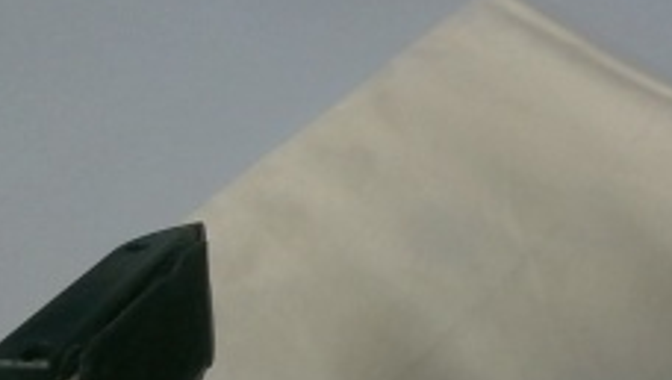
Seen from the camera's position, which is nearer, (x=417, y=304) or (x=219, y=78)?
(x=417, y=304)

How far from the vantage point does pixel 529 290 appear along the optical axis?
180 millimetres

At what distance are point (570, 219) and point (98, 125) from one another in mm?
173

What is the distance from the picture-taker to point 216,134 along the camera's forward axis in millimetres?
237

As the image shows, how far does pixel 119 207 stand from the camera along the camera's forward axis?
0.226 metres

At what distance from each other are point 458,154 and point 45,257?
140 millimetres

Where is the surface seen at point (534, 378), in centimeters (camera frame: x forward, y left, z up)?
(16.6, -5.4, -5.1)

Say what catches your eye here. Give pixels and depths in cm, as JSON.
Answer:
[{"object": "cloth", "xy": [481, 357], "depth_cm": 17.2}]

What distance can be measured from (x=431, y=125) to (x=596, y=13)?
0.081 m

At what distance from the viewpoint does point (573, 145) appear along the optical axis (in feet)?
0.671

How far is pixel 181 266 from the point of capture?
0.285 feet

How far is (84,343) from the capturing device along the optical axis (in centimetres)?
6.7

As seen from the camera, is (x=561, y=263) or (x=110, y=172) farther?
(x=110, y=172)

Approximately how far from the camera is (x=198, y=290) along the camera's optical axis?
0.301 ft

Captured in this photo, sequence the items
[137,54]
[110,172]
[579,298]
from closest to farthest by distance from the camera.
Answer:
[579,298]
[110,172]
[137,54]

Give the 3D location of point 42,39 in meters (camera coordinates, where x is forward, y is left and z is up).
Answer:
(0.286, 0.121, 0.062)

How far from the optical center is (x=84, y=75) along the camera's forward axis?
0.268m

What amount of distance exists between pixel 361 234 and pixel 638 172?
0.090m
